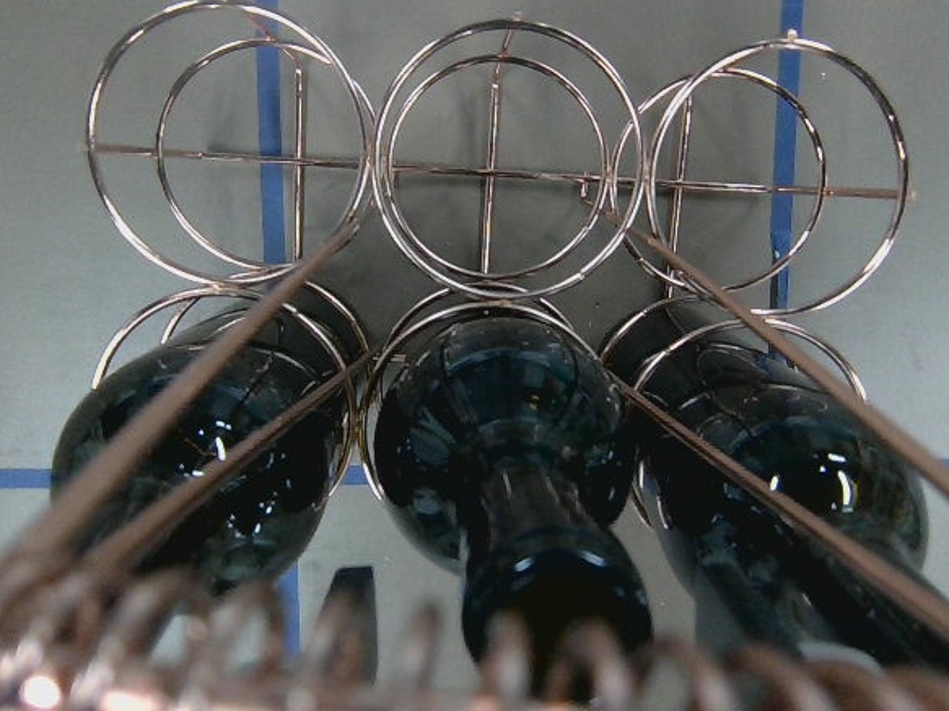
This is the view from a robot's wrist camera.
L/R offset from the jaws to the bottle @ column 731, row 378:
69 millimeters right
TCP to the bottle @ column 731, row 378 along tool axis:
83 millimeters
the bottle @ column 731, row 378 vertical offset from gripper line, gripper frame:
33 millimeters up
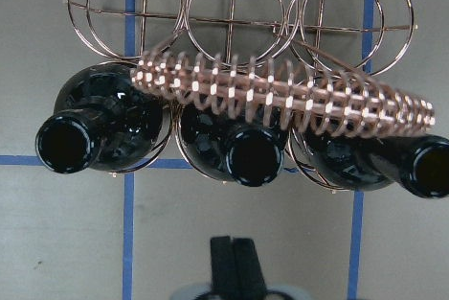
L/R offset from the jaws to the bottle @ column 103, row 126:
58 millimeters left
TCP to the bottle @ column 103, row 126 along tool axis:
59 millimeters
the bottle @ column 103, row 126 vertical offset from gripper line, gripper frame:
42 millimeters up
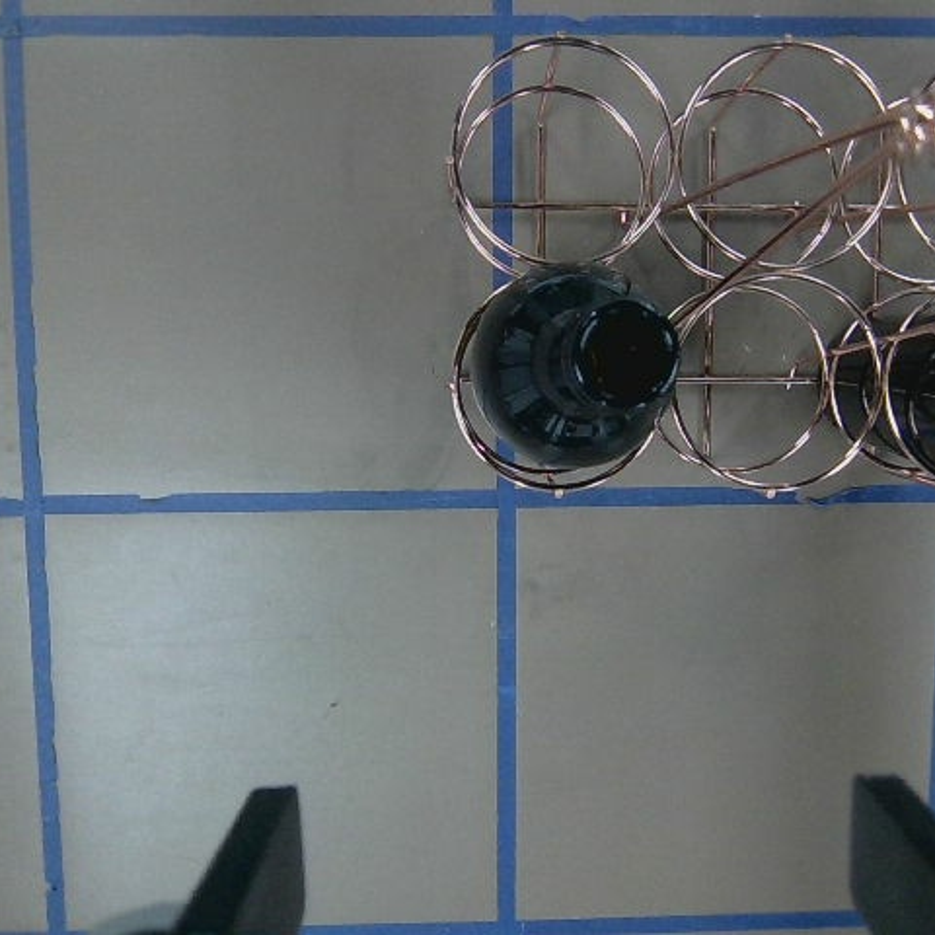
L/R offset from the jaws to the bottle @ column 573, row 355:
5 millimeters right
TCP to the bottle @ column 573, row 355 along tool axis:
63 millimeters
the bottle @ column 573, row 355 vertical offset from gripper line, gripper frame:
80 millimeters up
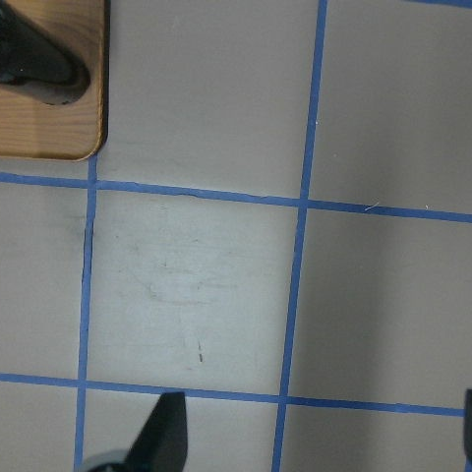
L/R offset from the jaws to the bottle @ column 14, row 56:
232 millimeters left
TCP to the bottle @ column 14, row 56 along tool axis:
224 millimeters
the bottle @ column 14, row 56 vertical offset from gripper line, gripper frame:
181 millimeters up
